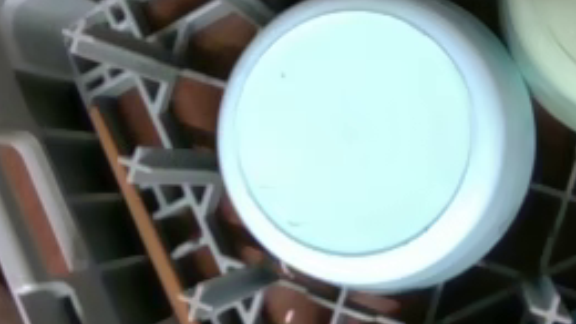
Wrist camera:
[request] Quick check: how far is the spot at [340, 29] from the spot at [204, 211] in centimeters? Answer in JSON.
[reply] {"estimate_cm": 13.0}
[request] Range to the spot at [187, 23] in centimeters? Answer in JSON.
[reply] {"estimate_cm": 34.5}
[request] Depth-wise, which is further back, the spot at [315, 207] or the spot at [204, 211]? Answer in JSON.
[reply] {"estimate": "spot at [204, 211]"}
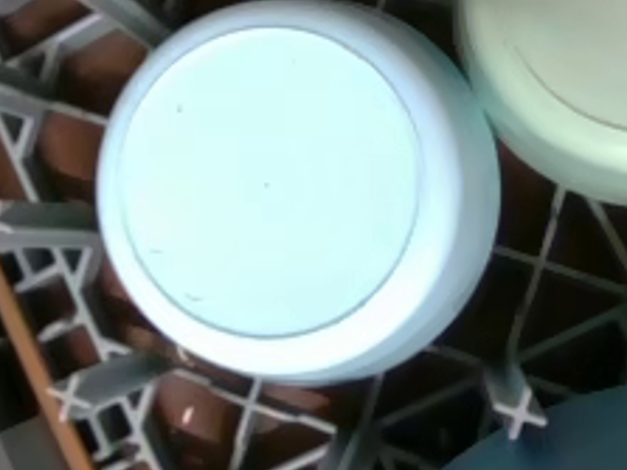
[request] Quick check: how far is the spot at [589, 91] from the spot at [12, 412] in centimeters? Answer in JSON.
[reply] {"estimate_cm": 21.4}
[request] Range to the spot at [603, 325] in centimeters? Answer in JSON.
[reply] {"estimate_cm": 30.3}
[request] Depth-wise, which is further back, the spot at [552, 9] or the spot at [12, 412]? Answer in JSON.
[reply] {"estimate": "spot at [12, 412]"}
